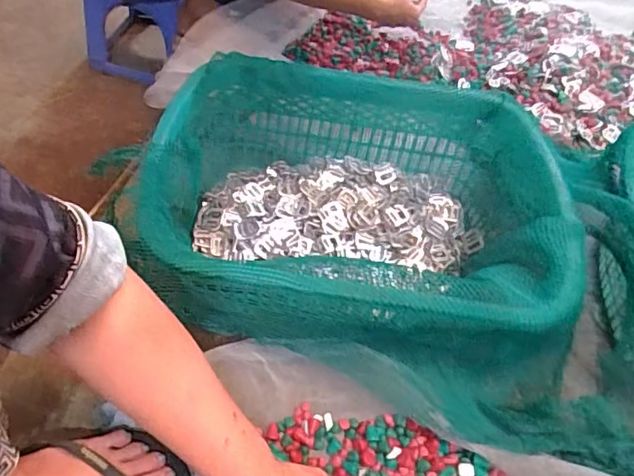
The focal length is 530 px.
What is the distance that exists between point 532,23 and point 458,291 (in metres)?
0.870

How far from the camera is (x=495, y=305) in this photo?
0.509m

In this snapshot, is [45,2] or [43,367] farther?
[45,2]

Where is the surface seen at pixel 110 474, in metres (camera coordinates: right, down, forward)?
(-0.191, 0.217, 0.476)

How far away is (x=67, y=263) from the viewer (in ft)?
0.973

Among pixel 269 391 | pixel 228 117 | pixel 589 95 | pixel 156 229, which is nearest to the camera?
pixel 156 229

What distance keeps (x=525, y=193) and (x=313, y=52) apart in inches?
20.39

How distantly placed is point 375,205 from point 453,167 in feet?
0.449

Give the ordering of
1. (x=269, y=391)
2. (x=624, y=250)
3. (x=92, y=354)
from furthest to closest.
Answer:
(x=624, y=250), (x=269, y=391), (x=92, y=354)

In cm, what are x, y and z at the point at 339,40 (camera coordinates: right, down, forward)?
(4.3, -40.1, 105.8)

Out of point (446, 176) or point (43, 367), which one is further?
point (446, 176)

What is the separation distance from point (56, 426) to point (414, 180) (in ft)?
1.801

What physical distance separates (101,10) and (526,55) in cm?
86.6

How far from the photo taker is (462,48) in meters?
1.120

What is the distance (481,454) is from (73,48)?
3.894ft

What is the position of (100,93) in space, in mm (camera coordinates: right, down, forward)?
(-471, -315, 1094)

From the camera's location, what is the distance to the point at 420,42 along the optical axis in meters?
1.087

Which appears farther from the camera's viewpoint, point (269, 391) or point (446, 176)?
point (446, 176)

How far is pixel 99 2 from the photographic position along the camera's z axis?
1051 millimetres

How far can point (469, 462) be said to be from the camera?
560 mm

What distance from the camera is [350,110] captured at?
0.722 metres

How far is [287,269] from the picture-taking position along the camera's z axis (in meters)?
0.504

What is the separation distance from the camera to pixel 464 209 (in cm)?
78.1
